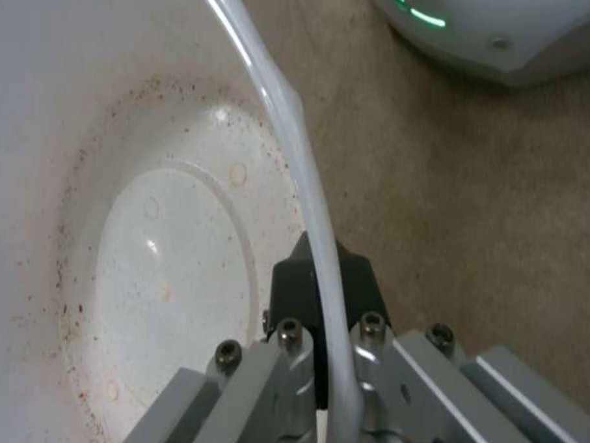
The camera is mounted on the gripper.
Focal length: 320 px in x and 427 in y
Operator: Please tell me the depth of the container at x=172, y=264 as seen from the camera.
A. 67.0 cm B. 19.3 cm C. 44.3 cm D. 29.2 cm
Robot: B
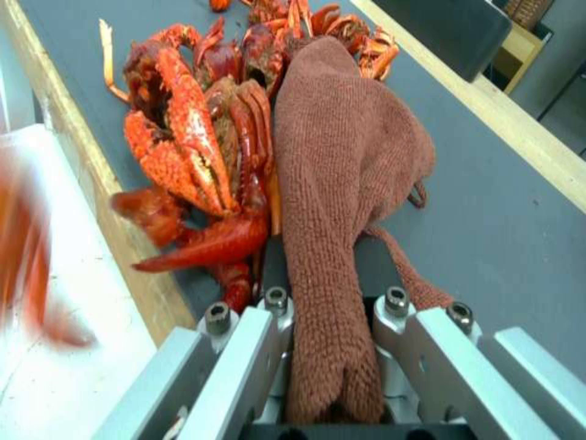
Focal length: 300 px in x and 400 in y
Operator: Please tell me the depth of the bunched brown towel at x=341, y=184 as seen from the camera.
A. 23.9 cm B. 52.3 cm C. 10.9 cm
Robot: C
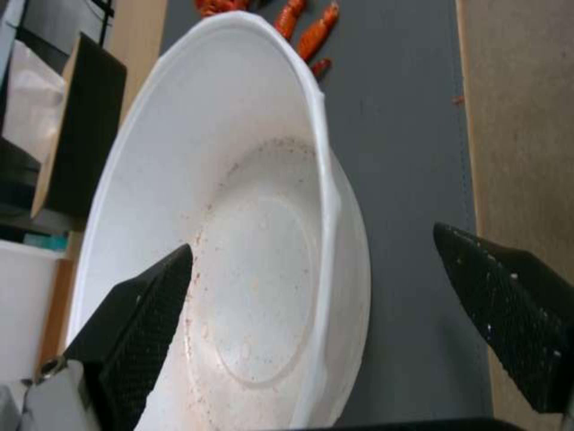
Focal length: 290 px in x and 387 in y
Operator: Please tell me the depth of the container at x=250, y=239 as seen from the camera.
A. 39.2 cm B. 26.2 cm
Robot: B
